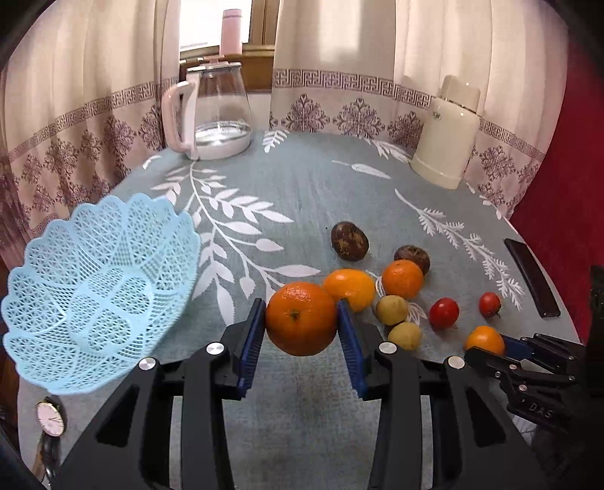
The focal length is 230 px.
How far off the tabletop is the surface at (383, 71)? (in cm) 20.1 centimetres
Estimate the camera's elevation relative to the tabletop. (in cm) 17.0 centimetres
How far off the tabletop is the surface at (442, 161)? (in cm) 4.7 centimetres
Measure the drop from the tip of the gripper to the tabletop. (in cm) 5.4 centimetres
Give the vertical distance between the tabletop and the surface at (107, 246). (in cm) 1.9 centimetres
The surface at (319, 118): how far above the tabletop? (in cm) 2.7 centimetres
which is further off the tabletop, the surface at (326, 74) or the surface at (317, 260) The surface at (326, 74)
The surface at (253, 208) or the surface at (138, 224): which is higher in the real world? The surface at (138, 224)
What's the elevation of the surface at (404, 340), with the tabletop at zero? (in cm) 1.7 centimetres
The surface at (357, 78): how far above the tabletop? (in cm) 16.3 centimetres
